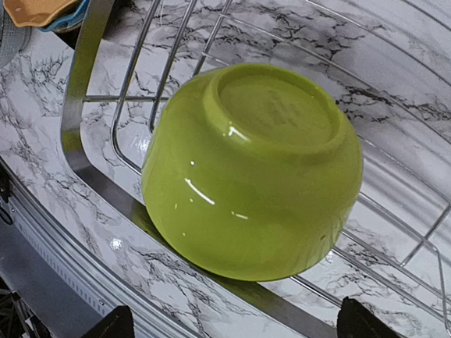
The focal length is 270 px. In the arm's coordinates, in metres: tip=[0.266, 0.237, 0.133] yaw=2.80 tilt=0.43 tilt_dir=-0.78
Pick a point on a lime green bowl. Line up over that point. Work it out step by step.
Lime green bowl: pixel (251, 173)
Where the gripper would land: (248, 299)
Error right in the picture ≈ 0.000 m
Error up in the picture ≈ 0.055 m
Picture right, in the arm's axes = (cos(yaw), sin(yaw)) = (cos(2.80), sin(2.80)) = (-0.942, 0.335)
Picture up, in the arm's axes = (-sin(yaw), cos(yaw)) = (-0.335, -0.942)
Move = error right · picture right + error up · picture up = 0.000 · (-0.942, 0.335) + 0.055 · (-0.335, -0.942) = (-0.018, -0.052) m
Target = tip + move = (0.266, 0.237) + (-0.018, -0.052) = (0.248, 0.185) m
Distance to move = √((-0.018)² + (-0.052)²) = 0.055 m
Lined up to begin with (within 0.02 m)? 0.055 ≥ 0.02, so no
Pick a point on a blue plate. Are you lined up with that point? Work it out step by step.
Blue plate: pixel (71, 19)
Where the gripper would land: (248, 299)
Error right in the picture ≈ -0.180 m
Error up in the picture ≈ 0.166 m
Picture right, in the arm's axes = (cos(yaw), sin(yaw)) = (cos(2.80), sin(2.80)) = (-0.942, 0.335)
Picture up, in the arm's axes = (-sin(yaw), cos(yaw)) = (-0.335, -0.942)
Move = error right · picture right + error up · picture up = -0.180 · (-0.942, 0.335) + 0.166 · (-0.335, -0.942) = (0.114, -0.217) m
Target = tip + move = (0.266, 0.237) + (0.114, -0.217) = (0.380, 0.020) m
Distance to move = √(0.114² + (-0.217)²) = 0.245 m
Lined up (within 0.02 m)? 0.245 ≥ 0.02, so no
